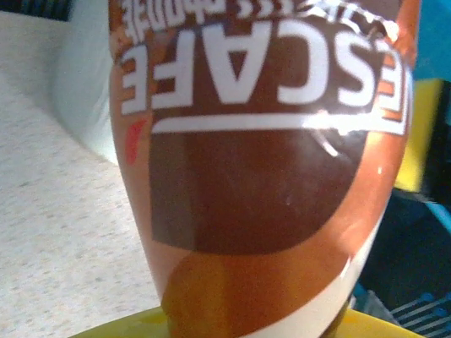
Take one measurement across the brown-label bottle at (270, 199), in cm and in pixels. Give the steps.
Physical size ≈ 4.5 cm
Endpoints: (129, 199), (387, 199)
Apparent size = 387 − 129 = 258 px
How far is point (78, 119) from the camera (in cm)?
40.4
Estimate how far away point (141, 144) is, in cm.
5.3
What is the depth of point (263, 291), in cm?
5.1
